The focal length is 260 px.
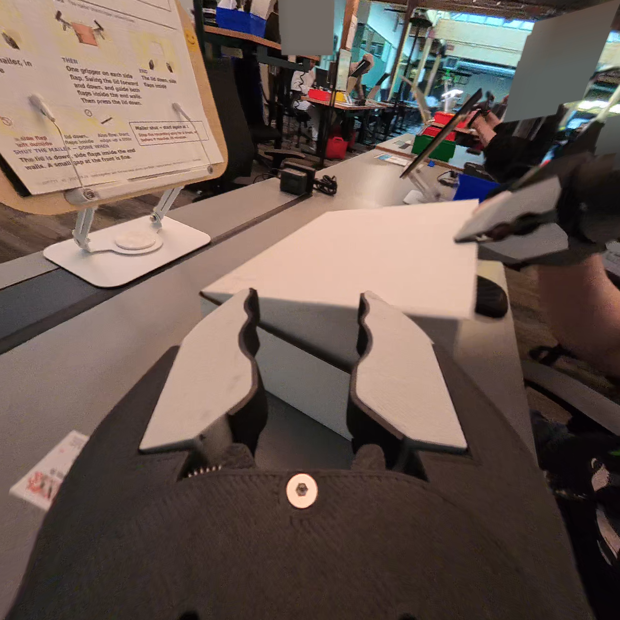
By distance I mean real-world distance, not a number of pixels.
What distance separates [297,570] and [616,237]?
1.133ft

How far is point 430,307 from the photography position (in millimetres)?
163

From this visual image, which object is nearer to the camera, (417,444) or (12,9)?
(417,444)

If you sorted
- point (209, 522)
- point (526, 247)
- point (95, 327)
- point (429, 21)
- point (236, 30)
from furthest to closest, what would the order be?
point (429, 21), point (236, 30), point (95, 327), point (526, 247), point (209, 522)

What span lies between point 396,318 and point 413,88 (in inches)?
104.99

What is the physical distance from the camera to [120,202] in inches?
81.88

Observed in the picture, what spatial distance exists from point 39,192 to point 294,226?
18.13 inches

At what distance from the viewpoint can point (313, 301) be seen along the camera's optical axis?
8.05 inches

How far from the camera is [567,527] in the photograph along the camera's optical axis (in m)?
0.316

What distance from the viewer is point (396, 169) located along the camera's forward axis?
1.482 meters

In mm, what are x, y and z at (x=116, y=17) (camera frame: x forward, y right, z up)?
(309, -230, 348)

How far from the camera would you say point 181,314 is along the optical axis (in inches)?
14.67

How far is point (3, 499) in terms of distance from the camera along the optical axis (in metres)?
0.202

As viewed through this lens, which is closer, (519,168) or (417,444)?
(417,444)

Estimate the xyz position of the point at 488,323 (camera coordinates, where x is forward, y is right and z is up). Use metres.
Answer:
(0.479, 0.328, -0.025)

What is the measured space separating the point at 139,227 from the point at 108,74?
255 mm

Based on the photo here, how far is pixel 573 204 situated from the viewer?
0.227 meters
